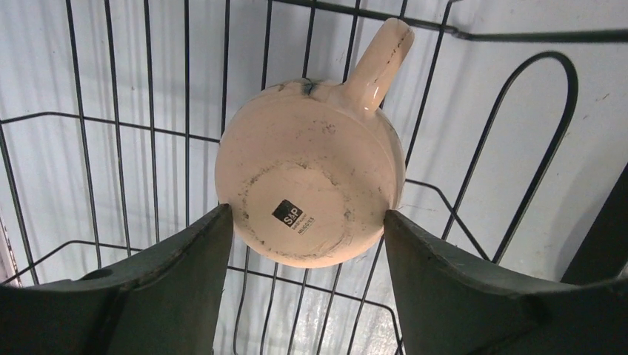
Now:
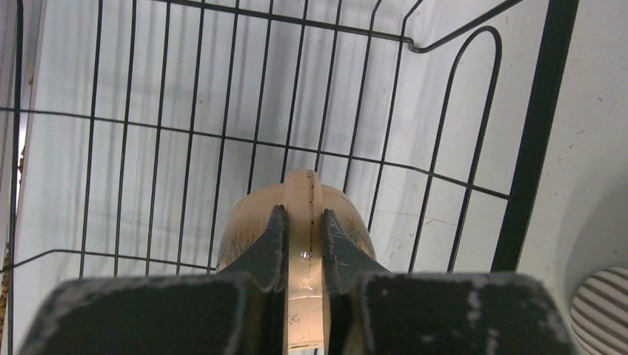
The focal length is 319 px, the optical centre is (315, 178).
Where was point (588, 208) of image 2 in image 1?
[599, 187]
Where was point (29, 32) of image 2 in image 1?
out of view
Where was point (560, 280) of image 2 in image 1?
[551, 263]
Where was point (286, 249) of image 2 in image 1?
on the gripper
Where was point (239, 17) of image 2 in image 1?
out of view
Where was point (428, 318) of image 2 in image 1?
on the gripper
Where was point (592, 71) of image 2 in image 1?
out of view
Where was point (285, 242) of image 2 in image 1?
on the gripper
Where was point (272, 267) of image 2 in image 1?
on the gripper
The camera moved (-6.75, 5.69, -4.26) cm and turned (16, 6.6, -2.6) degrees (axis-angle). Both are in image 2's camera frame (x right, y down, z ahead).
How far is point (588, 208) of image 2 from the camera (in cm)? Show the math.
Same point in image 1: (599, 187)
Lens distortion: small
With the camera's turn undone = (599, 187) rotated by (-16, -6.6, 2.6) degrees = (549, 286)
Disparity in y = 286 - 208 = 78 px
Pixels from centre = 286 - 178 = 108 px
Depth = (focal length * move down - pixels from centre * move ahead) / disparity = (319 * 5.69 - 108 * (-4.26)) / 78 = (1815.11 - (-460.08)) / 78 = 2275.19 / 78 = 29.2 cm
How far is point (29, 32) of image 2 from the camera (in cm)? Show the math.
Same point in image 1: out of view, so can't triangulate
Estimated depth ≈ 26.5 cm
